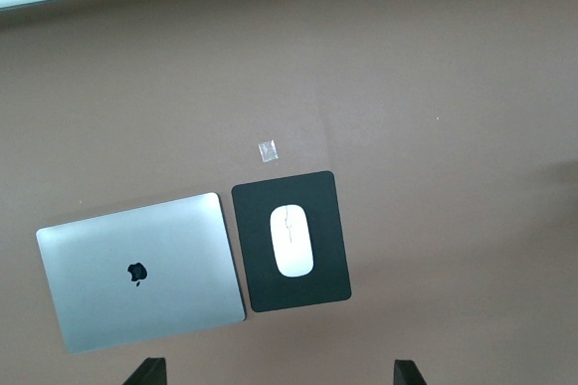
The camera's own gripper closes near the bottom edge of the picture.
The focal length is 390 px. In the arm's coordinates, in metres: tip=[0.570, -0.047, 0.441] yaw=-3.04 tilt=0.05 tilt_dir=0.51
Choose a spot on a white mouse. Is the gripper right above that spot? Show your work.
White mouse: at (288, 221)
Spot straight below the gripper: (312, 232)
Error right in the picture ≈ -0.037 m
Error up in the picture ≈ 0.018 m
Picture right, in the arm's axes = (cos(yaw), sin(yaw)) = (cos(-3.04), sin(-3.04)) = (-0.995, -0.101)
Picture up, in the arm's axes = (-sin(yaw), cos(yaw)) = (0.101, -0.995)
Move = error right × picture right + error up × picture up = -0.037 × (-0.995, -0.101) + 0.018 × (0.101, -0.995) = (0.039, -0.014) m
New position = tip + move = (0.570, -0.047) + (0.039, -0.014) = (0.609, -0.061) m
Length of the move = √(0.039² + (-0.014)²) = 0.041 m
Lined up (within 0.02 m)? 0.041 ≥ 0.02, so no
